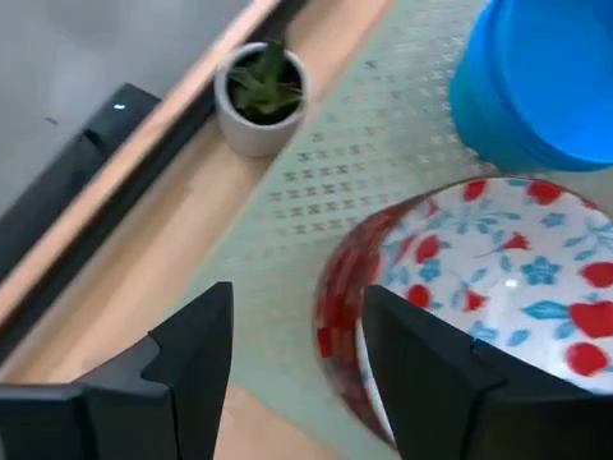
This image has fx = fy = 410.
1. Work out which of the small potted plant at pixel (263, 82) and the surface at (258, 170) is closer to the camera.
small potted plant at pixel (263, 82)
2. Work out which of the surface at (81, 202) and the surface at (431, 64) is closer to the camera.
surface at (431, 64)
3. Work out which of the surface at (574, 159) and the surface at (146, 260) is closer to the camera.
surface at (574, 159)
4. Work out which of the surface at (499, 170) and the surface at (427, 401) is closer to the camera.
surface at (427, 401)
5. What is the Euclidean distance between the surface at (258, 170) and the surface at (146, 260) in millimetres? Number only.
133
